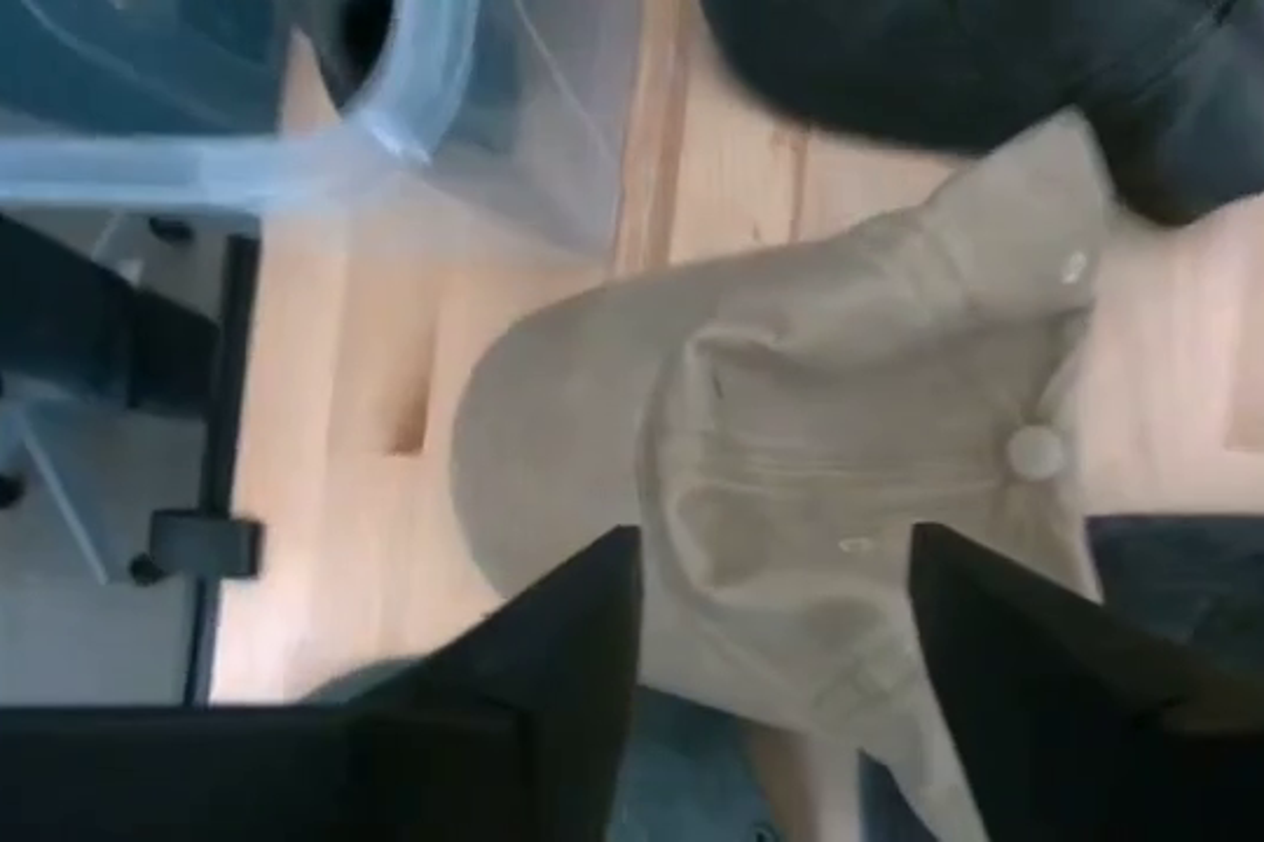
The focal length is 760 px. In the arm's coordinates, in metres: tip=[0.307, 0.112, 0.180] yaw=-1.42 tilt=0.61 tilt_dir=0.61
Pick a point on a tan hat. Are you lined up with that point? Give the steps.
Tan hat: at (839, 445)
Spot straight below the gripper: (844, 556)
Gap right in the image ~ -0.002 m
Gap up in the image ~ 0.032 m
Image right, in the arm's axes = (cos(yaw), sin(yaw)) = (cos(-1.42), sin(-1.42)) = (0.150, -0.989)
Image up, in the arm's axes = (-sin(yaw), cos(yaw)) = (0.989, 0.150)
Move = gap right * image right + gap up * image up = -0.002 * (0.150, -0.989) + 0.032 * (0.989, 0.150) = (0.031, 0.007) m
New position = tip + move = (0.307, 0.112) + (0.031, 0.007) = (0.338, 0.119) m
Length of the move = sqrt(0.031**2 + 0.007**2) = 0.032 m
Lined up (within 0.02 m)? 0.032 >= 0.02, so no
